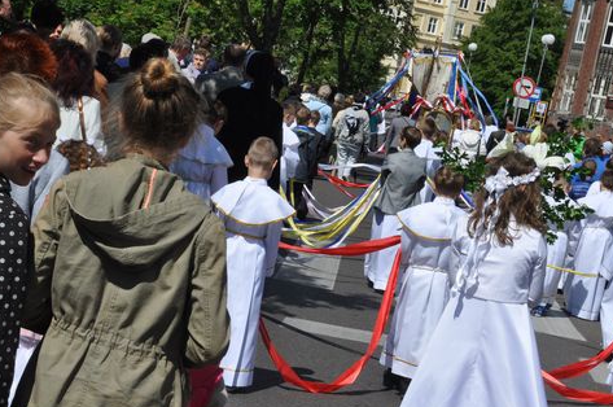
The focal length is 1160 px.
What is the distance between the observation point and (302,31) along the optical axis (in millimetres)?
44231

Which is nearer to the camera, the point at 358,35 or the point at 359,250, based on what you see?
the point at 359,250

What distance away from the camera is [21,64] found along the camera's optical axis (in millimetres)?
5426

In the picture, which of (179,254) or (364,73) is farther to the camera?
(364,73)

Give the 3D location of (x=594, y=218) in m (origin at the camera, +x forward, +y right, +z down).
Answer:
(14.46, 3.61, 0.19)

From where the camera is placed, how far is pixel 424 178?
13.4 meters

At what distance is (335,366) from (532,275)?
324cm

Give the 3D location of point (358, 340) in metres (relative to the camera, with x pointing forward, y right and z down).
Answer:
(10.34, 0.47, 1.23)

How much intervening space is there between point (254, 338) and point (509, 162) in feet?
8.87

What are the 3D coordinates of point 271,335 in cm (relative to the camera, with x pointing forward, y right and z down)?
(1006, -31, 115)

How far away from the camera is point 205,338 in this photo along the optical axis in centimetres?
333

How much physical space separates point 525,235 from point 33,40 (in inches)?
108

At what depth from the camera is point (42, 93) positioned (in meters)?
3.30

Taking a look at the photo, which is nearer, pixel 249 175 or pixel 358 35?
pixel 249 175

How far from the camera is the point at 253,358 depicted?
821cm

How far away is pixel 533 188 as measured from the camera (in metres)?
6.24

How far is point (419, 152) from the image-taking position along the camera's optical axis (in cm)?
1537

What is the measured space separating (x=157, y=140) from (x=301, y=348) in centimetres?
642

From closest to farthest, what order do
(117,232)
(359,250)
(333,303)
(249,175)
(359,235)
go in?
(117,232) < (249,175) < (359,250) < (333,303) < (359,235)

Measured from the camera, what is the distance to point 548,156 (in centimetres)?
710

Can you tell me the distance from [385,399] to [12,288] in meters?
5.72

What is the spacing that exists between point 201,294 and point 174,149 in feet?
1.59

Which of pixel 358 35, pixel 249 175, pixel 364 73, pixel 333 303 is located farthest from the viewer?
pixel 364 73
